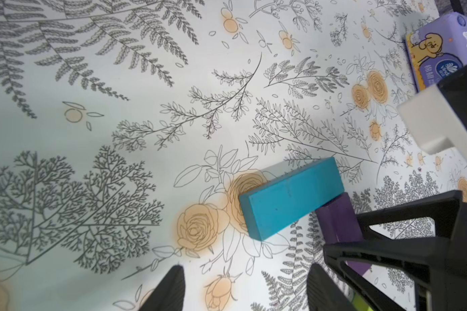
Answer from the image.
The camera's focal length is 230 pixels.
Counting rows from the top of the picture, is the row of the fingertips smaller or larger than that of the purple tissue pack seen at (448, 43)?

Larger.

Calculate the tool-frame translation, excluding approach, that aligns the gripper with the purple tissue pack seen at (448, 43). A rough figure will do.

10in to the right, 3in up.

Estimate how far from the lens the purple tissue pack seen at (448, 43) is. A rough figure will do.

11in.

